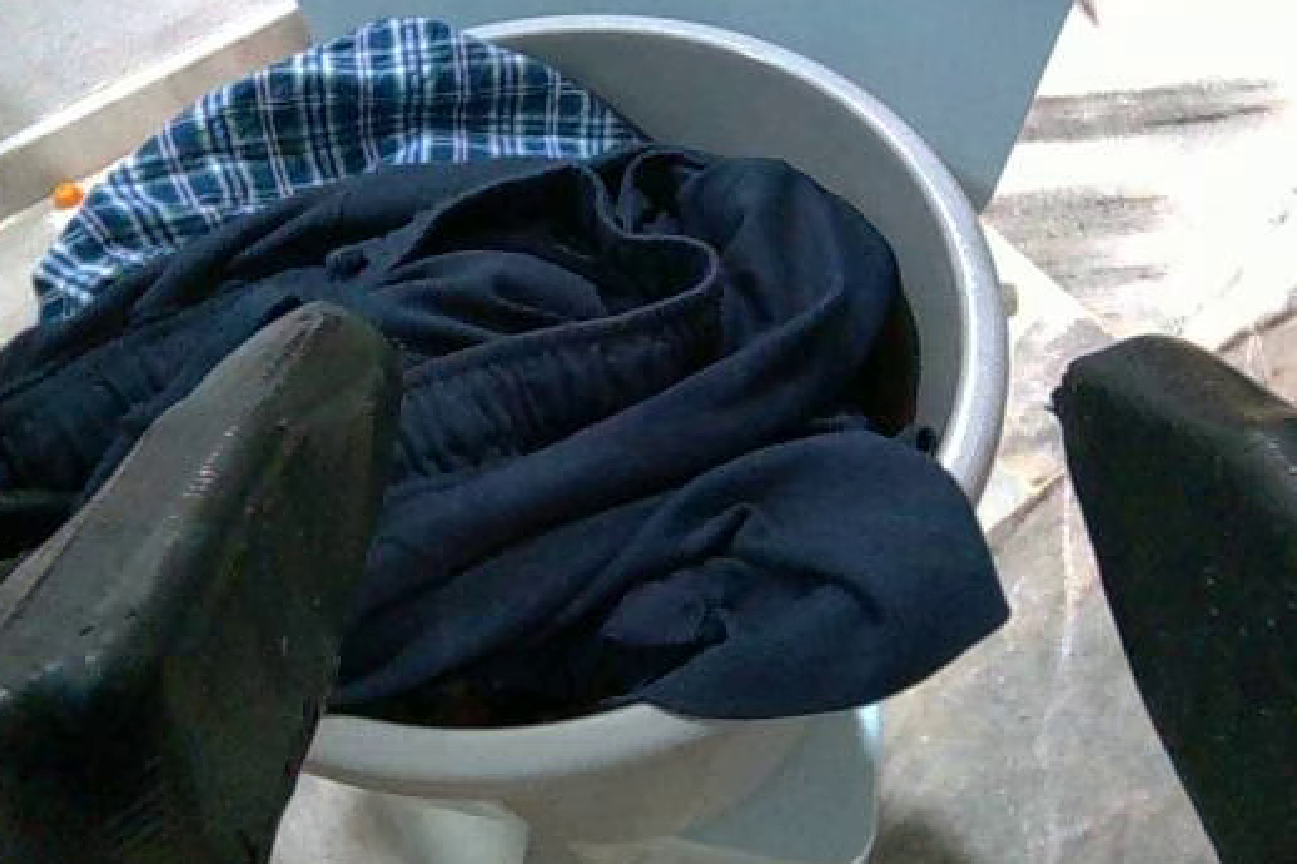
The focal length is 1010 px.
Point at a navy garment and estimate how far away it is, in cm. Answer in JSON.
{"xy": [652, 499], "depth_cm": 31.9}
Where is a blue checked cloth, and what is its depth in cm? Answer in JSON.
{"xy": [406, 91], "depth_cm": 45.4}
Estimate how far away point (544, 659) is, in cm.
30.8
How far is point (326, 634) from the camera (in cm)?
8.2
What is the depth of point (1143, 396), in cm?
8.7
